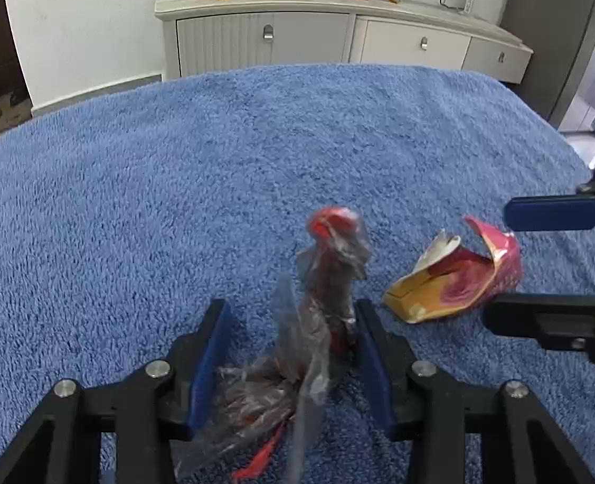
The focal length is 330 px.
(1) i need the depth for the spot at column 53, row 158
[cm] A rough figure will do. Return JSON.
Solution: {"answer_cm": 18}
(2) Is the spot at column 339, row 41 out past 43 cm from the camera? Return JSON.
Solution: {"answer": true}
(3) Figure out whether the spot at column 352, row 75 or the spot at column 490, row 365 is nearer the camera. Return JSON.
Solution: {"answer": "spot at column 490, row 365"}
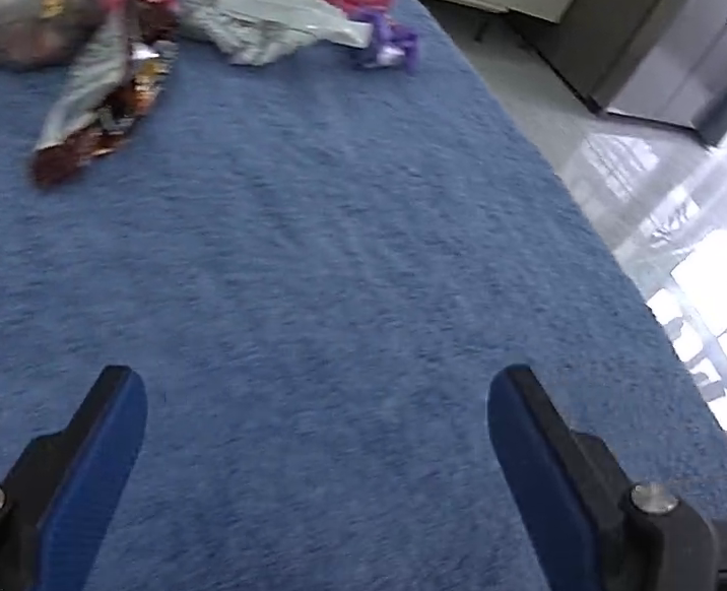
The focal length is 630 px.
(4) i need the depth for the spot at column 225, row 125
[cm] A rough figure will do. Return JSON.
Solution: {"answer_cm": 29}
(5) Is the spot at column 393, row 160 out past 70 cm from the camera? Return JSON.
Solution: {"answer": false}
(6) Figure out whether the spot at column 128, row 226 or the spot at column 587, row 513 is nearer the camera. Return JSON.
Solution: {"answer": "spot at column 587, row 513"}
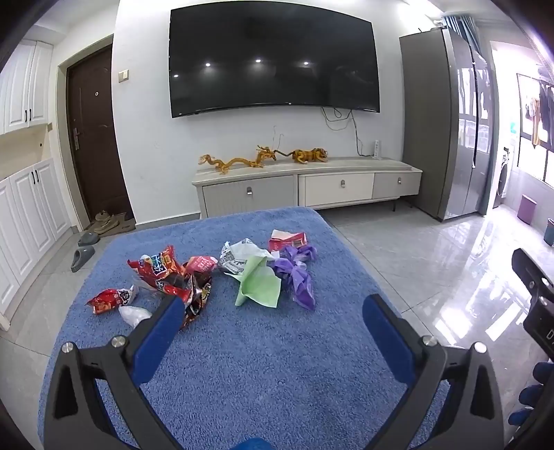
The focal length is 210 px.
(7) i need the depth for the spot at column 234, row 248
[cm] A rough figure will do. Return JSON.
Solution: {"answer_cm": 38}
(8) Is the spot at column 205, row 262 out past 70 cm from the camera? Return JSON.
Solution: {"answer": false}
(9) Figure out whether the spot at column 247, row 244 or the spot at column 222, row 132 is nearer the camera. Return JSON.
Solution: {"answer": "spot at column 247, row 244"}
